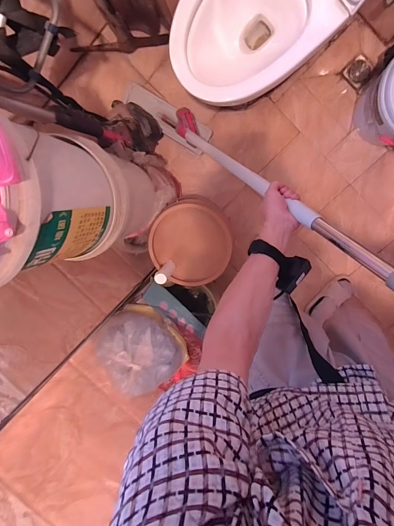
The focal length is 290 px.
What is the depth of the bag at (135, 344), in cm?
92.7
